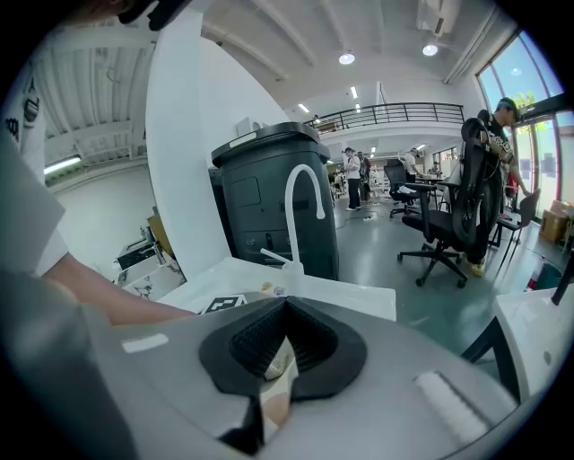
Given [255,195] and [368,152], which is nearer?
[255,195]

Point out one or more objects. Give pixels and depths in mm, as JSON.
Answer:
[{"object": "dark bin", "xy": [268, 188], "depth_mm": 546}, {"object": "faucet", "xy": [291, 208], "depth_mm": 273}]

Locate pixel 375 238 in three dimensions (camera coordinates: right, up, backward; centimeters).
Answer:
(115.5, -10.5, -161.4)

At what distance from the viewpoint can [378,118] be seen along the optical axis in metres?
3.397

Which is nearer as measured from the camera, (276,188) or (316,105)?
(276,188)

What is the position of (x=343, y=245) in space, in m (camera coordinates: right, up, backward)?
(0.706, -0.191, -1.636)

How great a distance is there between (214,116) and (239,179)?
1521 mm

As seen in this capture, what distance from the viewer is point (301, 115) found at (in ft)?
14.367

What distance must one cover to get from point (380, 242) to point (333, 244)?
1.279 meters

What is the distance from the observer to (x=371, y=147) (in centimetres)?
392.8

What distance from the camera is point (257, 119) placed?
1828 mm

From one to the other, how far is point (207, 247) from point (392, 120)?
6.126 metres

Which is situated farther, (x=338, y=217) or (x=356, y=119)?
(x=356, y=119)

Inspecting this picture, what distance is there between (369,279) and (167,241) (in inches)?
78.20

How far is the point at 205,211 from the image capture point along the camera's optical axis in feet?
1.897

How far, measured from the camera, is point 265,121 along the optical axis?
77.85 inches

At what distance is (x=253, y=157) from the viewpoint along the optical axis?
0.521 m

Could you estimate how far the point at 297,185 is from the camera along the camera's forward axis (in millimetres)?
519
